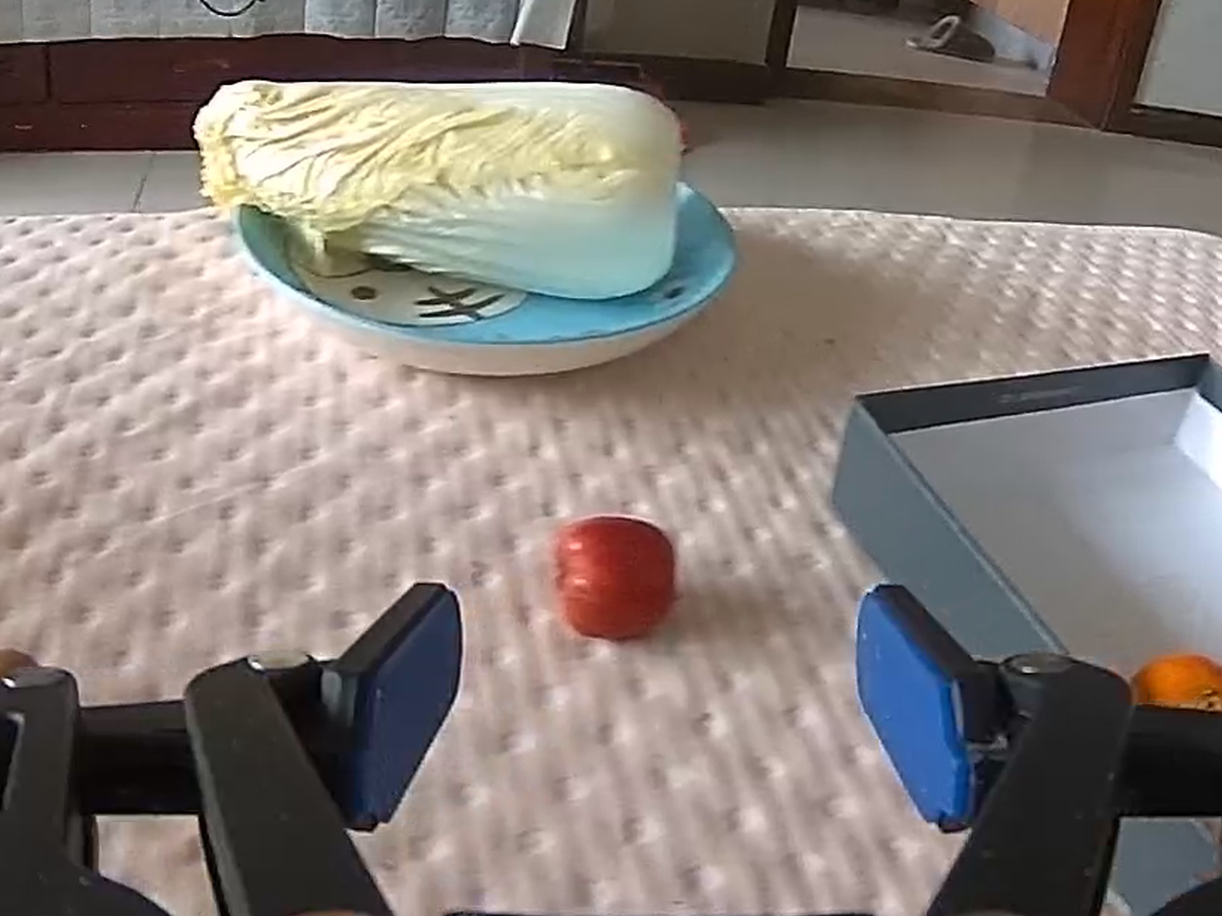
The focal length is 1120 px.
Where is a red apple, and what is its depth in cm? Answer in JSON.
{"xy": [613, 575], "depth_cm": 28.9}
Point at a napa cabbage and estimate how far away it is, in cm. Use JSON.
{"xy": [442, 184], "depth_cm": 40.8}
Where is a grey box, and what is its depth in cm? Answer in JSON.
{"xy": [979, 430], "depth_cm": 37.3}
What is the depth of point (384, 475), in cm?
34.7
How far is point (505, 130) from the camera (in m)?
0.412
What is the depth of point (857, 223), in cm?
58.7
